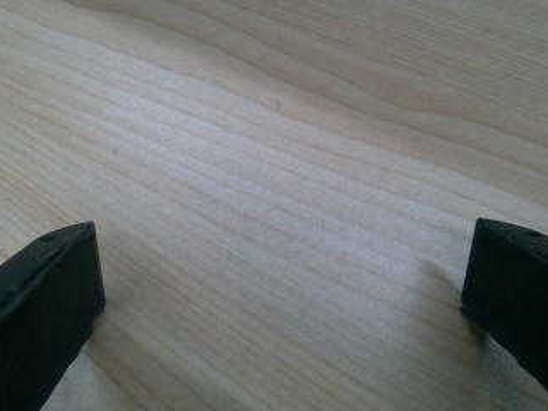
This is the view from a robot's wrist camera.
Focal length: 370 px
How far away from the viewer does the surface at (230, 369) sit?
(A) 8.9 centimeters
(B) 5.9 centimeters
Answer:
A
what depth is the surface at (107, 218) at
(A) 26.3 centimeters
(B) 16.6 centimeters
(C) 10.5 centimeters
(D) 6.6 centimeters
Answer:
C
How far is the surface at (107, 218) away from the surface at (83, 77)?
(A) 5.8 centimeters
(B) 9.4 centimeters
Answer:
A
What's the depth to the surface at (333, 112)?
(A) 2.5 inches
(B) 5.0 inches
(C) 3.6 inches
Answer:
B
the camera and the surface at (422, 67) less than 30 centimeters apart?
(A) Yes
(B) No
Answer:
A
